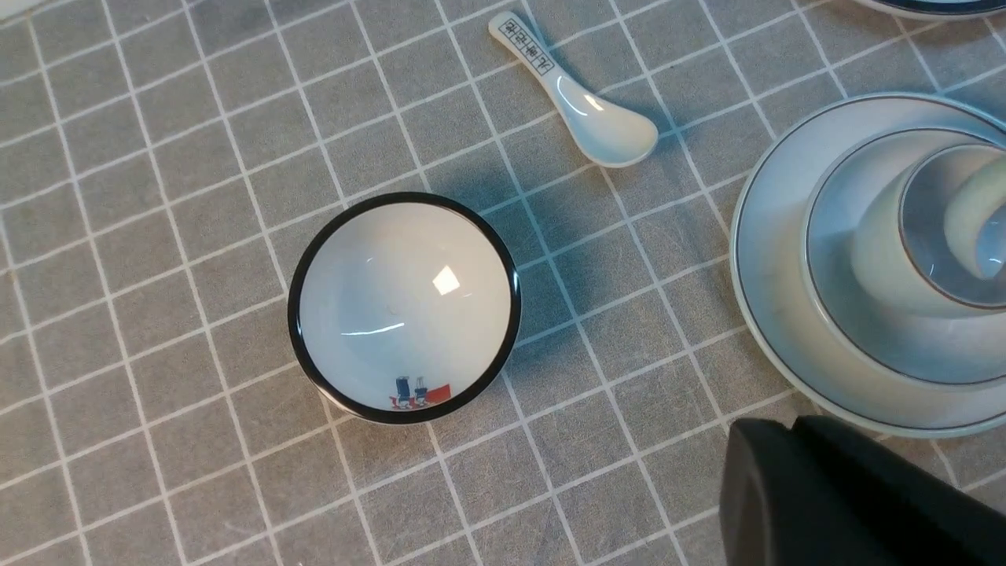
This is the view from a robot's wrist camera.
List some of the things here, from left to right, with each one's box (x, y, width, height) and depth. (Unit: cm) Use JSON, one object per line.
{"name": "small white plate", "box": [288, 193, 232, 231], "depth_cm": 37.0}
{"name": "white ceramic spoon", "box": [488, 11, 170, 157], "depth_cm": 39.5}
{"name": "small white plate", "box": [731, 94, 275, 343], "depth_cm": 36.8}
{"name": "small white plate", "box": [802, 129, 204, 256], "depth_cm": 34.0}
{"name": "white ceramic cup", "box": [851, 144, 155, 174], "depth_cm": 31.8}

